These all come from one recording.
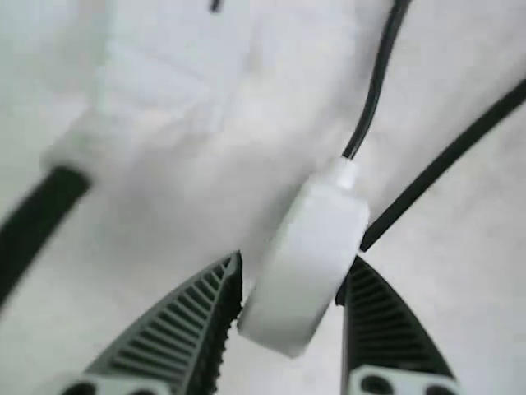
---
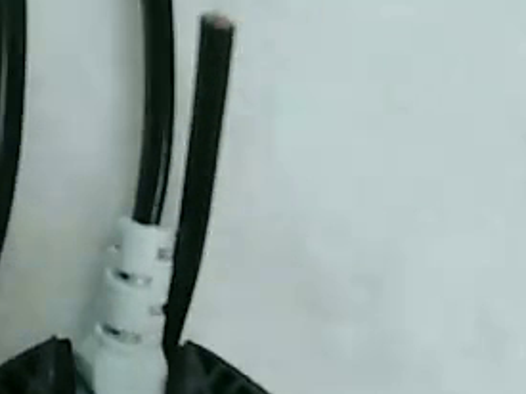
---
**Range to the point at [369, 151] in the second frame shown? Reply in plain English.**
130mm or so.

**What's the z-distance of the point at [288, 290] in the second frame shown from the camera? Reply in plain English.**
Around 134mm.

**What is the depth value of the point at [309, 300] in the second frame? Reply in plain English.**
It's roughly 134mm from the lens.

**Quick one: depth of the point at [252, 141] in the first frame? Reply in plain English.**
The point at [252, 141] in the first frame sits about 128mm away.

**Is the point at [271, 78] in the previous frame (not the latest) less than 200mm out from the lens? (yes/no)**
yes

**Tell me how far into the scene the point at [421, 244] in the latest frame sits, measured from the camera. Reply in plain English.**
133mm.

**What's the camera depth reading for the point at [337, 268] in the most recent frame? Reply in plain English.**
Looks like 133mm.

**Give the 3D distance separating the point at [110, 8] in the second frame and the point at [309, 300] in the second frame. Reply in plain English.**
Roughly 52mm in a straight line.

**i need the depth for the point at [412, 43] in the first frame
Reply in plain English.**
It's about 112mm away.

